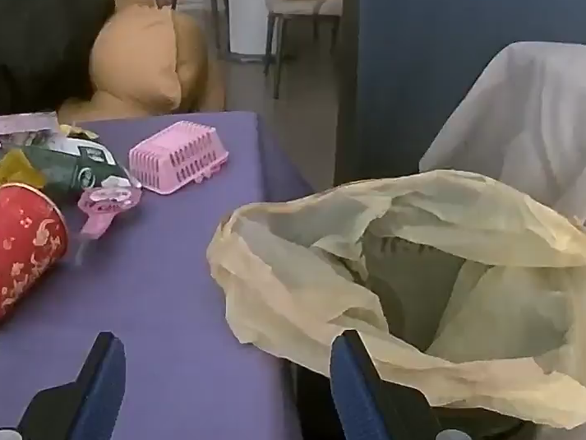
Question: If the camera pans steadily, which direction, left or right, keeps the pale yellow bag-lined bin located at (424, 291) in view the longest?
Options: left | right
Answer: right

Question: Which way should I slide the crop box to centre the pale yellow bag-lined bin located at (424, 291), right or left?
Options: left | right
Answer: right

